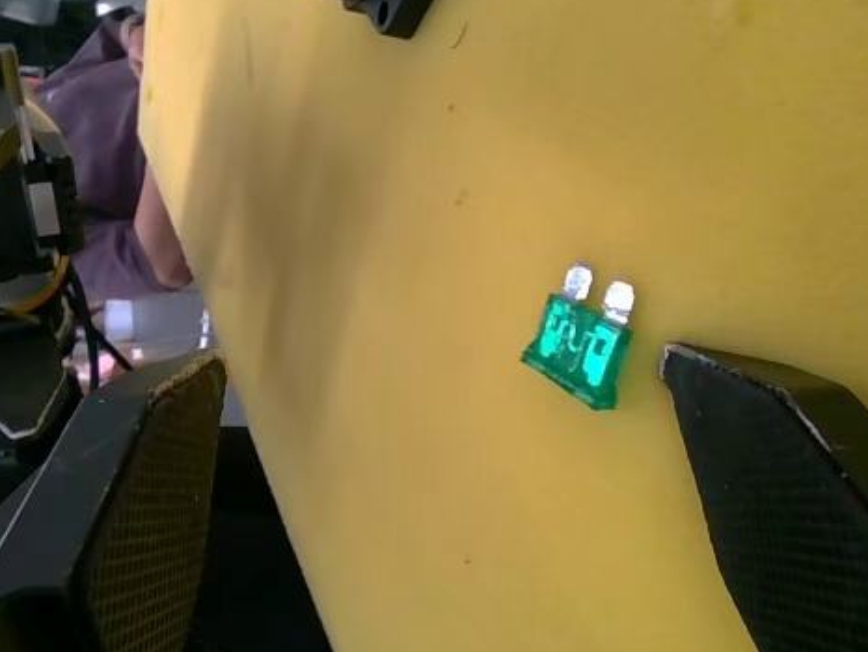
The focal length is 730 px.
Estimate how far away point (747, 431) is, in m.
0.08
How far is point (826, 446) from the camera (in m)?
0.07
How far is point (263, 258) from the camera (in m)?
0.27
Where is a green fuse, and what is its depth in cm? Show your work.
Location: (576, 345)
Endpoints: (564, 389), (611, 288)
Apparent span = √((611 - 564)² + (389 - 288)²) = 111 px
Physical span ≈ 1.8 cm
Depth = focal length × physical span / apparent span = 730 × 1.8 / 111 = 11.8 cm
